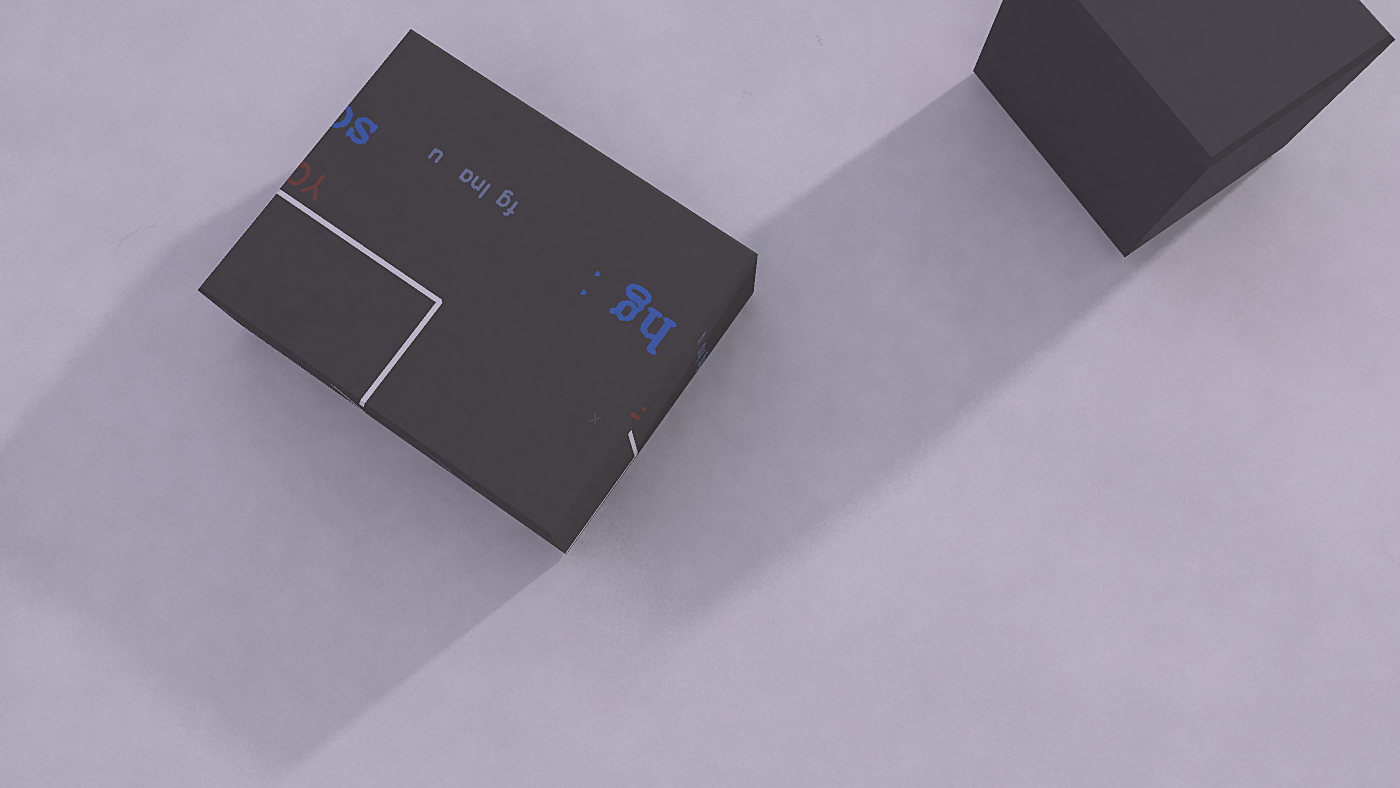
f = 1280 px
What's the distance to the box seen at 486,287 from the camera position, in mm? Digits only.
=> 256
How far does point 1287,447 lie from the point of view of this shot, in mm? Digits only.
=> 275
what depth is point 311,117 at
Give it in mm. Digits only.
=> 294
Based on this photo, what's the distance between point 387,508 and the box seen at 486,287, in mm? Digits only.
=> 54
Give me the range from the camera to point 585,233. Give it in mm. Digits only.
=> 258
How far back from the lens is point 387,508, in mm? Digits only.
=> 273
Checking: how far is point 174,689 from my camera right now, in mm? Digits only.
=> 264
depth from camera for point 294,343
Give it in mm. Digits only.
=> 253
